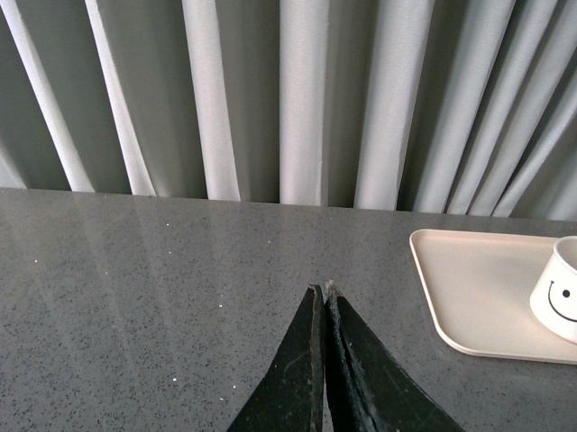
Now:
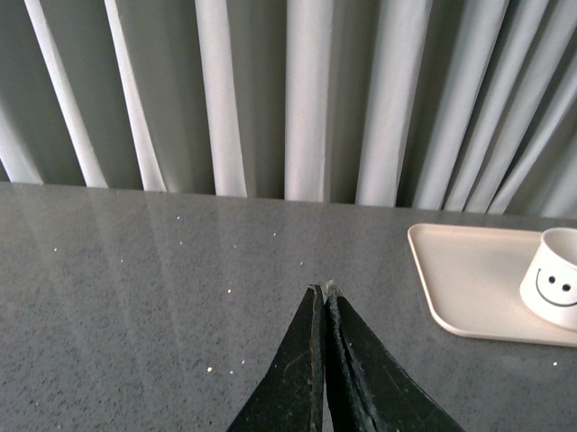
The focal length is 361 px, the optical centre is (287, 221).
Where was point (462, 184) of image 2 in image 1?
[466, 186]
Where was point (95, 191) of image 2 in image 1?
[80, 195]
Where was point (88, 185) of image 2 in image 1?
[73, 190]
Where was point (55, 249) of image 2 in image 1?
[35, 261]
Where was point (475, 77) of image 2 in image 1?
[481, 74]
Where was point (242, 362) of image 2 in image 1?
[234, 387]
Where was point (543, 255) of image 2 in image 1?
[556, 266]
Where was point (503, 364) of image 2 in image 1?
[515, 386]
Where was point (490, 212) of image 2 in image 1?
[496, 215]
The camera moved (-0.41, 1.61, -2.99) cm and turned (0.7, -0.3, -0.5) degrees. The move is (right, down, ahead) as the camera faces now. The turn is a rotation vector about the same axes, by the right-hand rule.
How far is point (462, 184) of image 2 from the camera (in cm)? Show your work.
Same point in image 1: (466, 186)
Lens distortion: small
Corrected for the turn = (466, 186) rotated by (-0.7, 0.3, 0.5) degrees = (468, 192)
Disparity in y = 192 - 184 = 8 px, too small to triangulate
Depth by eye ≈ 60.4 cm
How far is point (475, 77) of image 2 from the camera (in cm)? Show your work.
Same point in image 1: (481, 74)
Lens distortion: small
Corrected for the turn = (481, 74) rotated by (-0.7, 0.3, 0.5) degrees = (484, 80)
Disparity in x = 484 - 475 = 9 px, too small to triangulate
Depth by eye ≈ 49.3 cm
